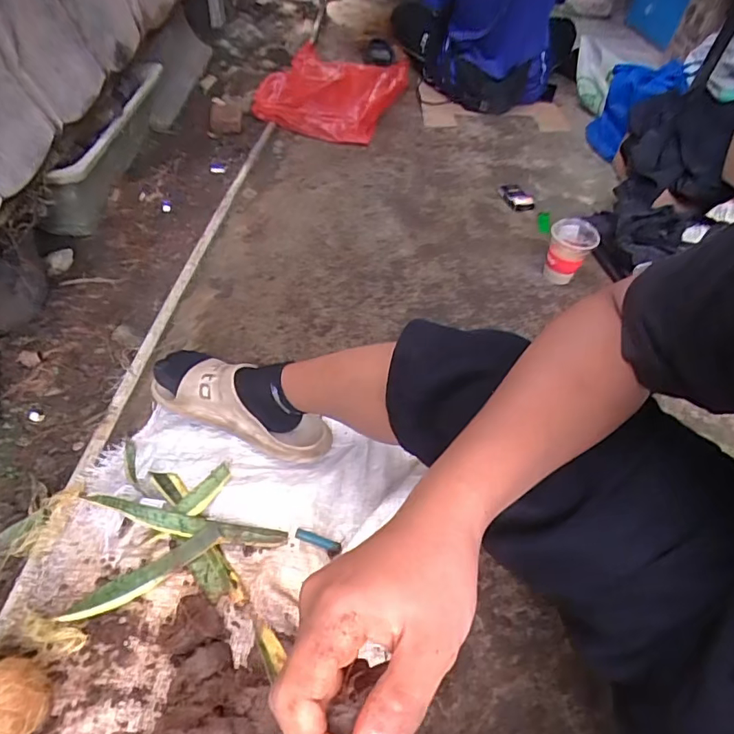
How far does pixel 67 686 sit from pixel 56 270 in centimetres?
72.3

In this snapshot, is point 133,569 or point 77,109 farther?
point 77,109

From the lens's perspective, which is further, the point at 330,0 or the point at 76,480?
the point at 330,0

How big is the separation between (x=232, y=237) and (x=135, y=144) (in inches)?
13.92

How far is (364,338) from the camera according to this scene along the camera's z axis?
3.095ft

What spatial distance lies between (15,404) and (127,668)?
1.457 feet

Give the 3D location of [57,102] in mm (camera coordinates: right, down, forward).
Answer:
(-442, -377, 714)

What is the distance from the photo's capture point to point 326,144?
1439mm

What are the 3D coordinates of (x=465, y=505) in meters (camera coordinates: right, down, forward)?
(0.052, 0.074, 0.269)

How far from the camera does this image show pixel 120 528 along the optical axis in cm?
65.3

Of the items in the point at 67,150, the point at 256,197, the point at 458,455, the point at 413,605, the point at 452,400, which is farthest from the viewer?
the point at 256,197

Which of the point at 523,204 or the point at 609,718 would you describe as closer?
the point at 609,718

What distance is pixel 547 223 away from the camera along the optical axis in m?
1.270

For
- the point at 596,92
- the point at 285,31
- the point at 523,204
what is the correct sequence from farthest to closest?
the point at 596,92
the point at 285,31
the point at 523,204

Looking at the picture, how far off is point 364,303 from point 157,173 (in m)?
0.600

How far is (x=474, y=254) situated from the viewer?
115.9cm

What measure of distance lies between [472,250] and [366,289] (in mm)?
297

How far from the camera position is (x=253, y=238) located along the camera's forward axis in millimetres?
1112

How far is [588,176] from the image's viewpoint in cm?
146.1

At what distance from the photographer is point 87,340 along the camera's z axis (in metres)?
0.856

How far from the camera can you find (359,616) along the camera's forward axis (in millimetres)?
217

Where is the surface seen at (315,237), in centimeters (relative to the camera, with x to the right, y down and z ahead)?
(-11.9, -29.6, 115.5)

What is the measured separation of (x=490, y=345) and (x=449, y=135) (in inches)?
54.74
